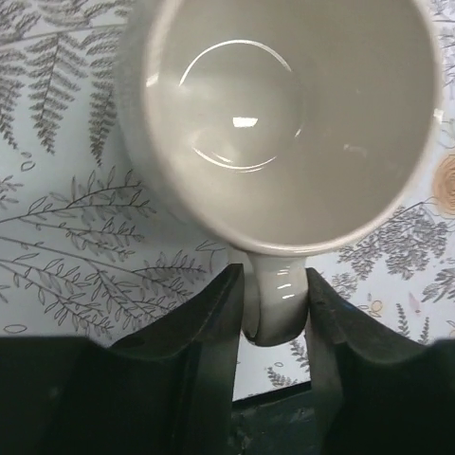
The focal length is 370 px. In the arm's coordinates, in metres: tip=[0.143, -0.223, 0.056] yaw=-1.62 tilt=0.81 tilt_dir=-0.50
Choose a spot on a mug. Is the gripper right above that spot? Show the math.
Mug: pixel (277, 118)
Going straight down, the gripper lands at: (239, 254)
Offset right in the image: about 0.010 m
Offset up in the image: about 0.064 m
Image right, in the arm's axes = (cos(yaw), sin(yaw)) = (cos(-1.62), sin(-1.62)) = (-0.049, -0.999)
Image up, in the arm's axes = (-sin(yaw), cos(yaw)) = (0.999, -0.049)
Move = offset right * image right + offset up * image up = 0.010 * (-0.049, -0.999) + 0.064 * (0.999, -0.049) = (0.063, -0.013) m
Goal = tip + move = (0.143, -0.223) + (0.063, -0.013) = (0.206, -0.236) m
Length of the move = sqrt(0.063^2 + (-0.013)^2) = 0.064 m
Lined up (within 0.02 m)? 0.064 >= 0.02, so no
